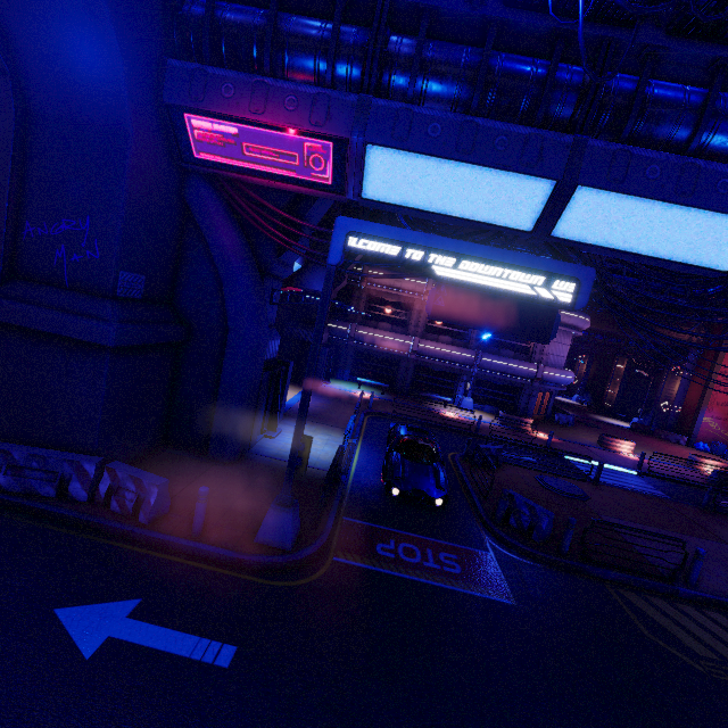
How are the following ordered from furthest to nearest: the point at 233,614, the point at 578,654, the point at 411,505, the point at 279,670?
the point at 411,505 > the point at 578,654 > the point at 233,614 > the point at 279,670

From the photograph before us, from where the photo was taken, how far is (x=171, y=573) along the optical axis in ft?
22.8

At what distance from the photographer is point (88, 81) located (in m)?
7.94

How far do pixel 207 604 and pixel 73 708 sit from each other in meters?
2.09

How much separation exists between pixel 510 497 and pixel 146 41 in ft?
50.3

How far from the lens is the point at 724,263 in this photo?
9.15 meters

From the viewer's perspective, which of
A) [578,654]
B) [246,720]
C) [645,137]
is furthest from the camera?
[645,137]

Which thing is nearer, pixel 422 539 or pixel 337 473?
pixel 422 539

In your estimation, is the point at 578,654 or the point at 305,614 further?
the point at 578,654

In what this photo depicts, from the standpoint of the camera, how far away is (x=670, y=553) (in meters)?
11.9

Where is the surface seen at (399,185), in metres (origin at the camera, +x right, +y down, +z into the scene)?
(0.91, -4.54, 9.29)

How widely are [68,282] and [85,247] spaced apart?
97cm

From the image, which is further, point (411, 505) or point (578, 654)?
point (411, 505)

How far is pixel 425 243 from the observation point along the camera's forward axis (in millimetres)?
7387

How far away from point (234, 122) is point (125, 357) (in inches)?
252

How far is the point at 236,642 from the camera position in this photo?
588 cm

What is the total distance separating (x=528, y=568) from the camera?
9.67 metres

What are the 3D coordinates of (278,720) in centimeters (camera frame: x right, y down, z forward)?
(-116, 482, 492)

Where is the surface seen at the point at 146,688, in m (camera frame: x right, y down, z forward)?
(-2.96, 4.42, 4.95)

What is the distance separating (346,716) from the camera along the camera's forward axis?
16.9 feet

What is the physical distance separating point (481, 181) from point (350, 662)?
33.5 ft

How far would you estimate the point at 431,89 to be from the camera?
8.60m

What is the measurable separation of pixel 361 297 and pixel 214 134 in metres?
20.3
